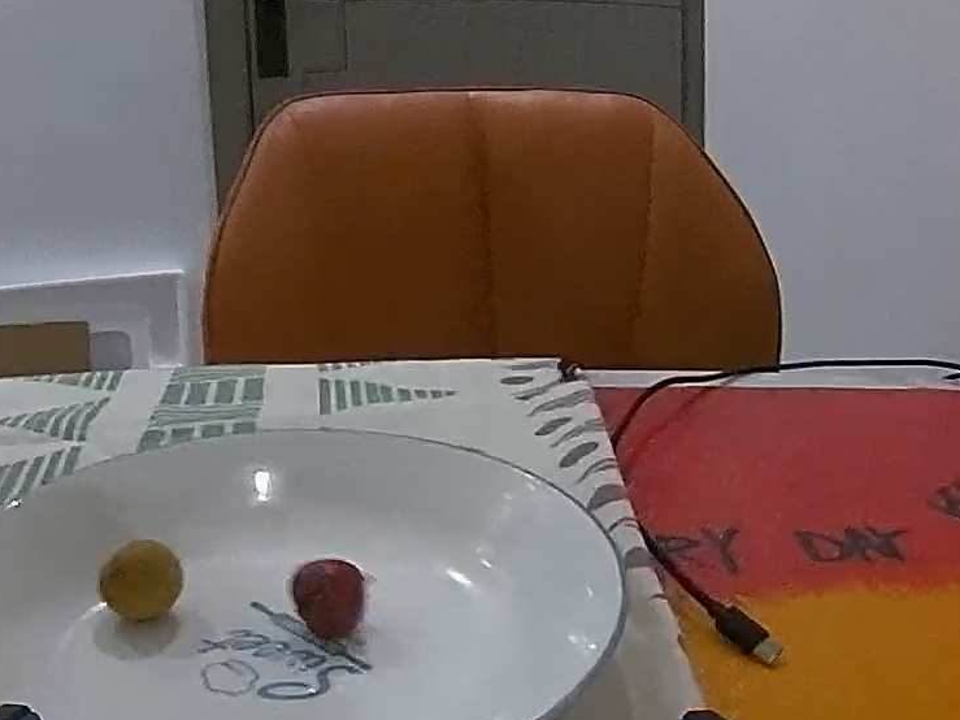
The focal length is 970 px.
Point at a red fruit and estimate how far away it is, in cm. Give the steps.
Position in the image: (328, 589)
Edges: (328, 559), (328, 640)
Span in the image = 640 - 559 = 81 px
True span: about 2.5 cm
Depth = focal length * true span / span in the image = 970 * 2.5 / 81 = 29.9 cm
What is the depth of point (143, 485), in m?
0.347
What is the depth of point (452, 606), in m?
0.306
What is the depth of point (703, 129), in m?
1.600
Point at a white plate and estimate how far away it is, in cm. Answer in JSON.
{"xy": [212, 718], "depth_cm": 26.7}
